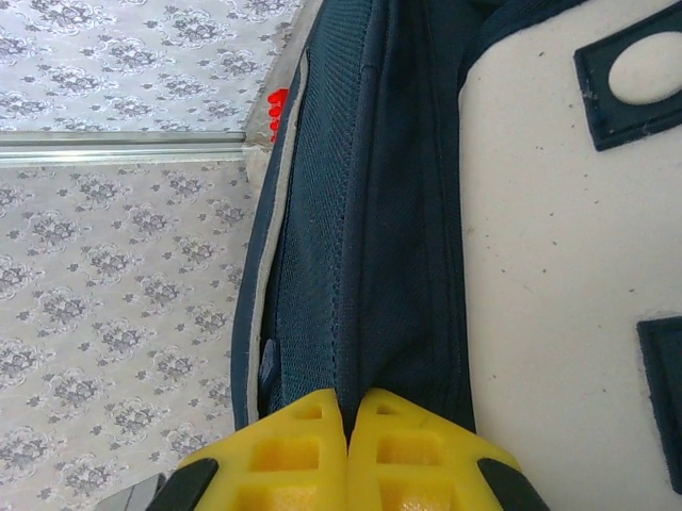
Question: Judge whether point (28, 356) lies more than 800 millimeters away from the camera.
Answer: no

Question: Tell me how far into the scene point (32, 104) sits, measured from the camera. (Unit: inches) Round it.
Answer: Depth: 21 inches.

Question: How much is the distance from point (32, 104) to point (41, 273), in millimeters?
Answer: It comes to 227 millimeters.

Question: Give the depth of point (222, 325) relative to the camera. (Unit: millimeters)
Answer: Its depth is about 672 millimeters.

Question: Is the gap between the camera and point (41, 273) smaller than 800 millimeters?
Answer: yes

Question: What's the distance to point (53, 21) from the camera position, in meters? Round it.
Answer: Depth: 0.43 meters.

